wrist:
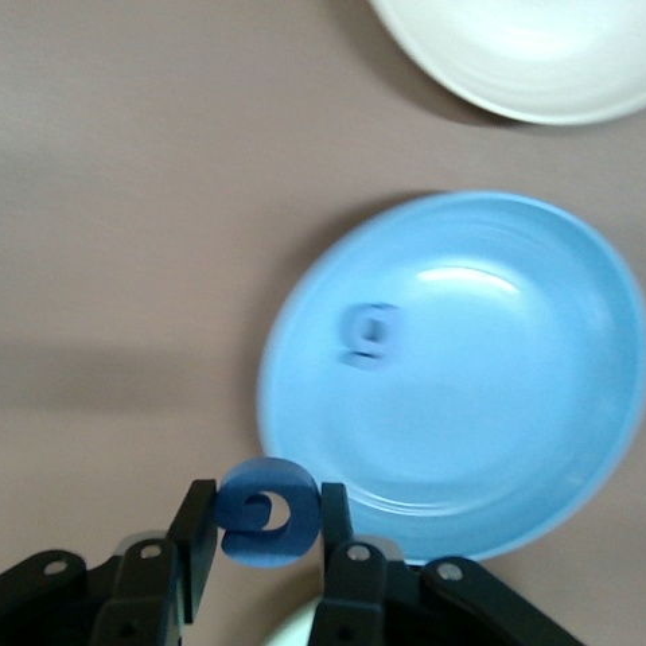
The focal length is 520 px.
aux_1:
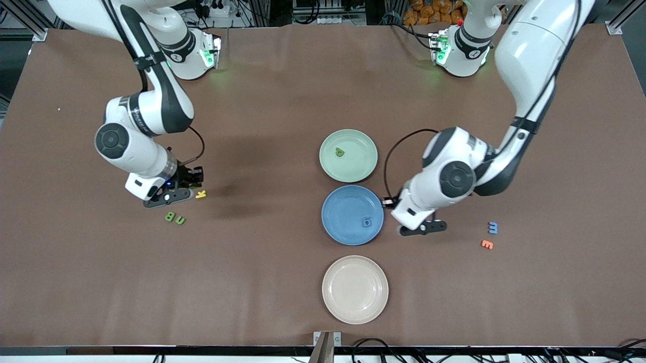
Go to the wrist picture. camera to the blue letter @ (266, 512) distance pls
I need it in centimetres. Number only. 14.8
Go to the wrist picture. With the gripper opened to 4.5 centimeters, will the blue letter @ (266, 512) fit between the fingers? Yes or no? yes
